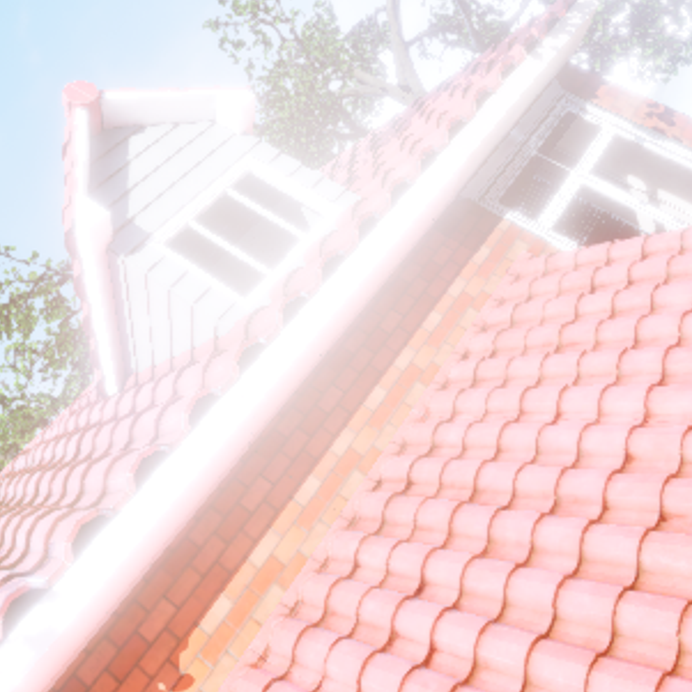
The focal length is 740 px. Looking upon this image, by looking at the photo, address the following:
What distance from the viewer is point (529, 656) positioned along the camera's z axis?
357 centimetres

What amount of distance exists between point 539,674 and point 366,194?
4340 millimetres

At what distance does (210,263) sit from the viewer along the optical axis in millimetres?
6429

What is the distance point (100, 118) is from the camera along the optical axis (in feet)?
21.6

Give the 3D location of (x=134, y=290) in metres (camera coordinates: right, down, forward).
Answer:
(-1.86, -0.50, 6.25)

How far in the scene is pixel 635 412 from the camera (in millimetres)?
4447

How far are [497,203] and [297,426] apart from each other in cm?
310

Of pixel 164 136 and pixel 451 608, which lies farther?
pixel 164 136

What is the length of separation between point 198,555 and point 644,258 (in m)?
3.81

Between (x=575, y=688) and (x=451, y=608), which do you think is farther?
(x=451, y=608)

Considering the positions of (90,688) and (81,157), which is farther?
(81,157)

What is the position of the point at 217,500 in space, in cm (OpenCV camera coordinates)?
(-89, 102, 505)

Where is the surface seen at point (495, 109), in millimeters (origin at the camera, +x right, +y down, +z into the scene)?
(1358, -2218, 6788)

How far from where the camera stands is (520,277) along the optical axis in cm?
650

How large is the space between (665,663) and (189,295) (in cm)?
398

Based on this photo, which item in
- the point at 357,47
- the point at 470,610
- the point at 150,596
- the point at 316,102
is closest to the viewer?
the point at 470,610

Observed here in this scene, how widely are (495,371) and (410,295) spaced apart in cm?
111

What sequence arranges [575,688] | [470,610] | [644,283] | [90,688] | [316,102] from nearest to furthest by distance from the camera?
[575,688] → [470,610] → [90,688] → [644,283] → [316,102]

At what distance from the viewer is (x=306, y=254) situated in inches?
244

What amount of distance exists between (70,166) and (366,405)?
3.26m

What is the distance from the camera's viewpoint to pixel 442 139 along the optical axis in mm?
6424

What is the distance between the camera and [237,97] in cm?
673

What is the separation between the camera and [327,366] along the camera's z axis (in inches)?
227
